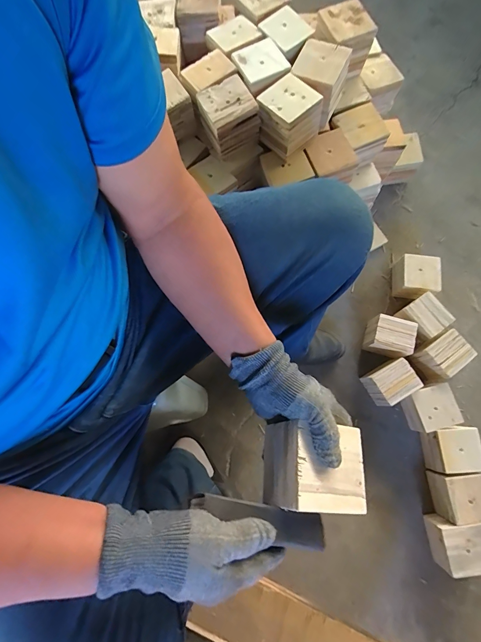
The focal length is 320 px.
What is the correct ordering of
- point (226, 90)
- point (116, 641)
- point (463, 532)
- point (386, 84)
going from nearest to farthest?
point (116, 641) < point (226, 90) < point (463, 532) < point (386, 84)

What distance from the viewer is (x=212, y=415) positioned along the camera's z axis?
814 millimetres

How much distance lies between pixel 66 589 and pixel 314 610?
0.515 metres

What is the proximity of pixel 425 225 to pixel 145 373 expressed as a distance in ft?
3.293

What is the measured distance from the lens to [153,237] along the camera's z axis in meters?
0.354

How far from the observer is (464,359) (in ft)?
2.462

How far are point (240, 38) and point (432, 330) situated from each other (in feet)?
2.532

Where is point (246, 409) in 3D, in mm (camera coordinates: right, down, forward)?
(16, 226, 816)

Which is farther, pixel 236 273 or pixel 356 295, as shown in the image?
pixel 356 295

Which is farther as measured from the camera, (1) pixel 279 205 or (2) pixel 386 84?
(2) pixel 386 84

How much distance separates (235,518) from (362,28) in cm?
90.6

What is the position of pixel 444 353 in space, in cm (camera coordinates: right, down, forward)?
(49.1, 7.8, 76.7)

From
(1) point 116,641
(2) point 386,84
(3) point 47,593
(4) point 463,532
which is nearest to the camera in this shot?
(3) point 47,593

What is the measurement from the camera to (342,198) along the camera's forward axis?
385 mm

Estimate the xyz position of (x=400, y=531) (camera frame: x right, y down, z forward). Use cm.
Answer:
(36.9, 48.8, 73.8)

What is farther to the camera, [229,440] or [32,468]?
[229,440]

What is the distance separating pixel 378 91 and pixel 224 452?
0.968m

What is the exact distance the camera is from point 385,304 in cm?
88.4

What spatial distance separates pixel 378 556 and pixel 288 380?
0.647 metres

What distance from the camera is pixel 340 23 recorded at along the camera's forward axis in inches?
25.10

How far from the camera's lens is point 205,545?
28.1cm

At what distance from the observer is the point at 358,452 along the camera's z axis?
1.237 feet

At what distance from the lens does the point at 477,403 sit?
821 mm
